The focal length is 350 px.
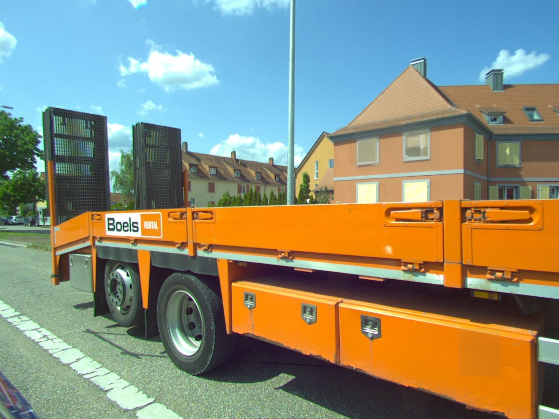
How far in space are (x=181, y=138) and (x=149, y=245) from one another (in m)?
4.24

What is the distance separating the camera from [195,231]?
9.78 feet

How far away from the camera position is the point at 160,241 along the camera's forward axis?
341cm

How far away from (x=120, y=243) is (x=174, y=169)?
11.2 feet

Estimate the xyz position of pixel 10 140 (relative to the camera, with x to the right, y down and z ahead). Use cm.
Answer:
(-2292, -568, 2935)

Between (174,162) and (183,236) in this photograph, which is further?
(174,162)

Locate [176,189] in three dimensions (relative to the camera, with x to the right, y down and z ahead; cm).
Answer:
(-213, -41, 720)

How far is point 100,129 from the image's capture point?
6076 mm

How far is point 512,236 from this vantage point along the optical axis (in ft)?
5.00

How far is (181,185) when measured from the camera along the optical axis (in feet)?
24.0

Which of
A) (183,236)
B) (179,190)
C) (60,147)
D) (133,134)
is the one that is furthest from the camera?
(179,190)

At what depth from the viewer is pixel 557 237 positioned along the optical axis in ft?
4.73

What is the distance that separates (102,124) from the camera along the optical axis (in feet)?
19.9

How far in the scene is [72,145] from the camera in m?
5.82

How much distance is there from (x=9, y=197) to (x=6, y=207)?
229 centimetres

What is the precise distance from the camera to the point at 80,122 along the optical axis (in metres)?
5.98

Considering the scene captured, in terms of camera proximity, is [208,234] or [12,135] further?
[12,135]

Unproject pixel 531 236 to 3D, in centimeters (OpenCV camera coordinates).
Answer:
(106, 11, 148)

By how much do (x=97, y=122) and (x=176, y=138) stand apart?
153 centimetres

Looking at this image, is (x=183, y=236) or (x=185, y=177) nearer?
(x=183, y=236)

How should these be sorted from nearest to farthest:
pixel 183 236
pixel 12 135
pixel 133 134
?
pixel 183 236 < pixel 133 134 < pixel 12 135

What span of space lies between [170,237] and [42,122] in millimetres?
4080

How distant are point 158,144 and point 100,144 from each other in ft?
3.74
